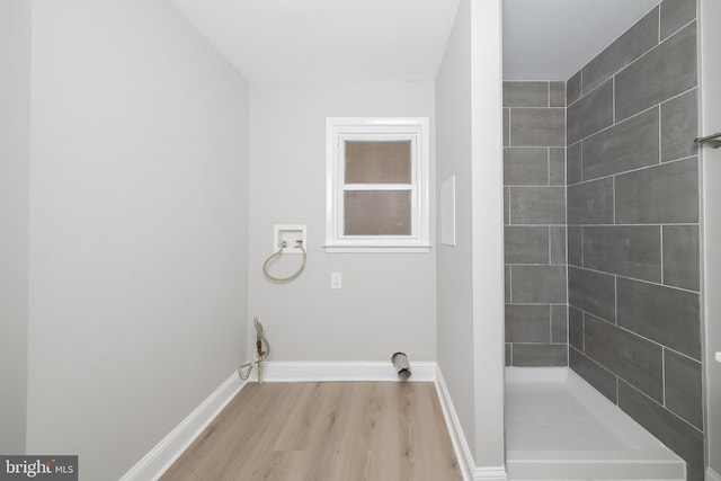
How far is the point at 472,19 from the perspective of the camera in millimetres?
1368

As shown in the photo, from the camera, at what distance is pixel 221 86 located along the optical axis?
211 centimetres

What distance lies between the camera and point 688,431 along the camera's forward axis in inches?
56.0

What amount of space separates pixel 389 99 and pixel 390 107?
6 cm

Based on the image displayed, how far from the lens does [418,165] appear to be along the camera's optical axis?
2486 millimetres

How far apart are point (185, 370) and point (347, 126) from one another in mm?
2034

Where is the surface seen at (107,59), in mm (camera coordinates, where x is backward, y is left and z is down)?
(-1263, 1042, -748)

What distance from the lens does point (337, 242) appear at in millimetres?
2486

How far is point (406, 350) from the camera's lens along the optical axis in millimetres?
2486

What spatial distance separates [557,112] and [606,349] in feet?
5.75

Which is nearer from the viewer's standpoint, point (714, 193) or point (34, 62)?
point (34, 62)

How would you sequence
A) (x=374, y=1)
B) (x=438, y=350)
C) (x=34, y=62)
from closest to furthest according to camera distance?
(x=34, y=62), (x=374, y=1), (x=438, y=350)

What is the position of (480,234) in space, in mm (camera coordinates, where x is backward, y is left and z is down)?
(-1373, -538, -25)

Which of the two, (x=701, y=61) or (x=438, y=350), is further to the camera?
(x=438, y=350)

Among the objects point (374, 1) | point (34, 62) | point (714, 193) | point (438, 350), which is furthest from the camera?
point (438, 350)

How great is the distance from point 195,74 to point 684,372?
301 centimetres

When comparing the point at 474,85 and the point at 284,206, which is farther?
the point at 284,206

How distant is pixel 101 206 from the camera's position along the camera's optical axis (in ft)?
4.09

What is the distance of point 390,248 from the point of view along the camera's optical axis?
247cm

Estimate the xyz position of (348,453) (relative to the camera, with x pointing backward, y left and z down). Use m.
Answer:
(-1.66, 0.06, 1.15)

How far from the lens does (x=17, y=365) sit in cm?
98

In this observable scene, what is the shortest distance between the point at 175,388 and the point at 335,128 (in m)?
2.06

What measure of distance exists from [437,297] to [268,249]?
1.41m
